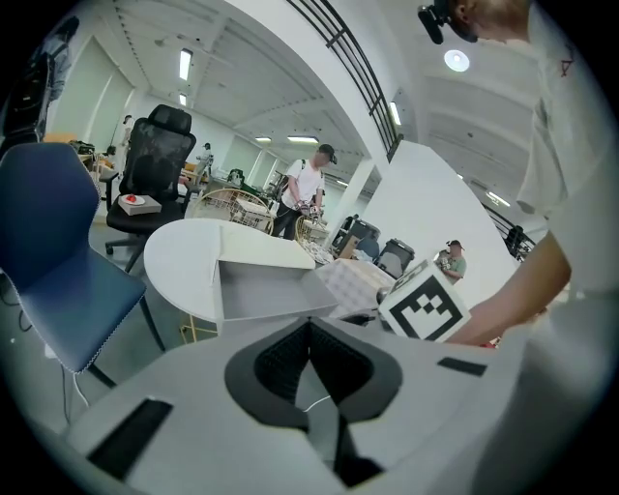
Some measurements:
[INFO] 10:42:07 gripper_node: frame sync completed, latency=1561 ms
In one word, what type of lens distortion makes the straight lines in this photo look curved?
Fisheye
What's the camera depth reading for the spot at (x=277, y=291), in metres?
0.3 metres
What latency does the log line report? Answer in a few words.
1561 ms
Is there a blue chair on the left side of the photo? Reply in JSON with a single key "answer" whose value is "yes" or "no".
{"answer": "yes"}
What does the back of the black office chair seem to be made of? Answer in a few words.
Black mesh
